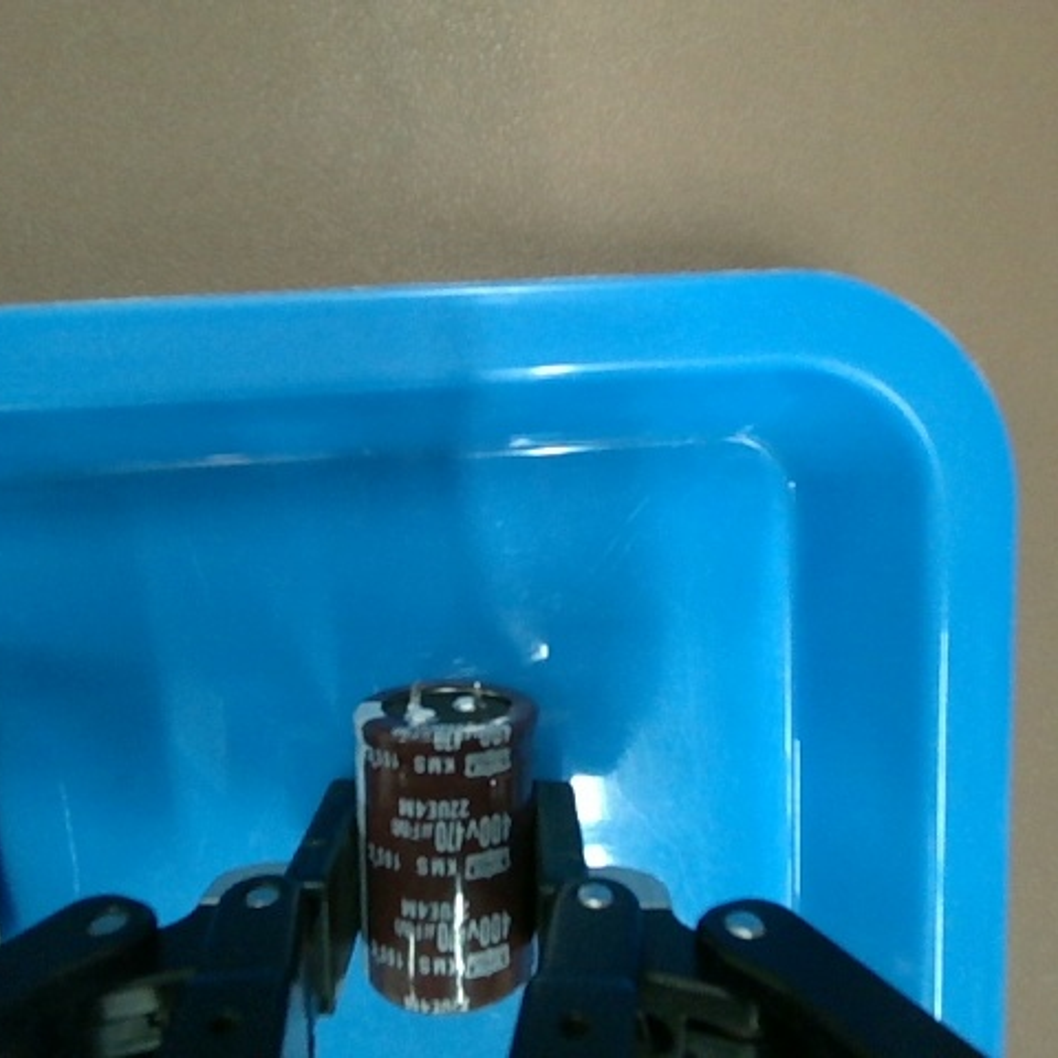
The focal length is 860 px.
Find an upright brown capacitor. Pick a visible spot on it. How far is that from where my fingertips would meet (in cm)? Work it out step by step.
Where the fingertips would meet: pixel (449, 861), depth ~ 16.4 cm
Upright brown capacitor: pixel (444, 847), depth ~ 12.7 cm
Ahead = object depth - fingertip depth = 12.7 - 16.4 = -3.7 cm
Right of the fingertips ~ 0.2 cm
Down from the fingertips ~ -1.6 cm
Total distance = sqrt(ahead**2 + right**2 + down**2) = sqrt((-3.7)**2 + 0.2**2 + (-1.6)**2) = 4.0 cm
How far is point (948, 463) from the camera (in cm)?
12.8
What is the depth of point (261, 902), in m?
0.12
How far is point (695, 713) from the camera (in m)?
0.16
